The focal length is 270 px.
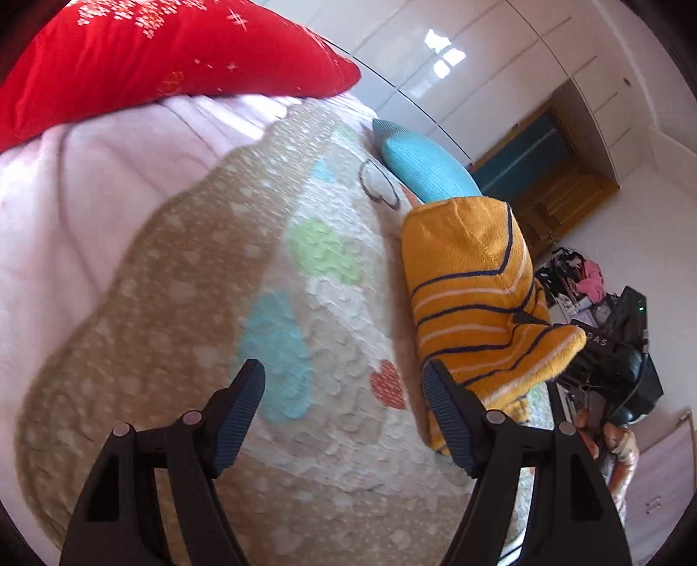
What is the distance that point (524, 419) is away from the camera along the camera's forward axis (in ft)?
1.031

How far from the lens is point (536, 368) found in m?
0.171

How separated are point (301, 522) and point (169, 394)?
0.325 feet

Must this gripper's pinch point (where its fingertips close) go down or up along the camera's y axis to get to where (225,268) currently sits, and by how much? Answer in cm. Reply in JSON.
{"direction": "up", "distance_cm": 5.1}

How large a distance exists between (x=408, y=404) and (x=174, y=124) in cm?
38.6

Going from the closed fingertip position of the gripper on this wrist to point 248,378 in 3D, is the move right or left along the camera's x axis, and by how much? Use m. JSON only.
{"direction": "left", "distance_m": 0.036}

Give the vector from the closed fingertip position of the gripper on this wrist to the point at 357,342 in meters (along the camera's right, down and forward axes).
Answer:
(0.011, 0.007, 0.091)

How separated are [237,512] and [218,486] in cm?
1.7

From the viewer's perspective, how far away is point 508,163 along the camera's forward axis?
7.882 feet

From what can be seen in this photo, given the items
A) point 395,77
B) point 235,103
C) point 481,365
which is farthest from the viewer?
point 395,77

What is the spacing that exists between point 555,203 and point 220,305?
321.1 cm

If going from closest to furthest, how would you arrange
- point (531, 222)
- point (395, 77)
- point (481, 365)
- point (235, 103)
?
point (481, 365), point (235, 103), point (395, 77), point (531, 222)

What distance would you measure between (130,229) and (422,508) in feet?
0.981

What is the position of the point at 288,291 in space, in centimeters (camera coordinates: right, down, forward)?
(-4.3, -0.1, 20.3)

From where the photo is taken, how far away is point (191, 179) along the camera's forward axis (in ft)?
0.649

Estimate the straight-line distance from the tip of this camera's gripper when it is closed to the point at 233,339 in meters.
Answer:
0.071

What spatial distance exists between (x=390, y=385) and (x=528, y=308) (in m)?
0.174

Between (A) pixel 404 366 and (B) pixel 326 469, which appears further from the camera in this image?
(A) pixel 404 366

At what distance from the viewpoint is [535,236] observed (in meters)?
2.218

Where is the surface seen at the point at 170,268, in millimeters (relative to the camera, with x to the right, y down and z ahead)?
(-109, -15, 144)

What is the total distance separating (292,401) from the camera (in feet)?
0.509

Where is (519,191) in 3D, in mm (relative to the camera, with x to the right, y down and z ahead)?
(2143, -1241, 2618)

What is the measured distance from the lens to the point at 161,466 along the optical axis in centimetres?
5.7

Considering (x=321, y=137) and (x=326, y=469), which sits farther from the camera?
(x=321, y=137)

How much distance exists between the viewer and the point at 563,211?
6.552 feet

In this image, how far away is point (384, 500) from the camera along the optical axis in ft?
0.474

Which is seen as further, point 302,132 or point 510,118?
point 510,118
